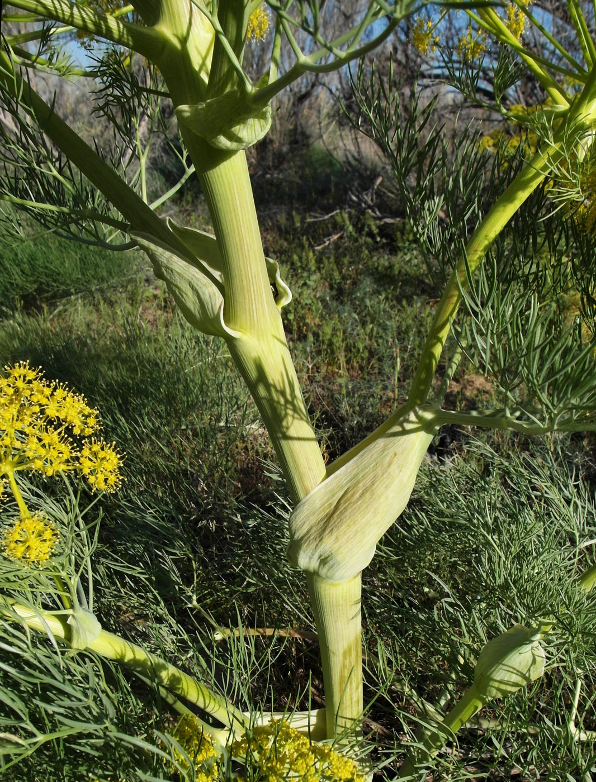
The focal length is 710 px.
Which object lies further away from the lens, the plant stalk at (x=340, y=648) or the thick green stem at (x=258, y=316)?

the plant stalk

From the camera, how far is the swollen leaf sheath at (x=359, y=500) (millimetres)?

roughly 425 mm

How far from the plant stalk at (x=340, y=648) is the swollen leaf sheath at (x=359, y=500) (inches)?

roughly 4.7 in

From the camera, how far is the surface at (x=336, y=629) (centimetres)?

roughly 47.0 cm

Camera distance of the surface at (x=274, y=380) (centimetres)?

roughly 43.2 cm

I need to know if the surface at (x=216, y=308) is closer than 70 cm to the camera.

yes

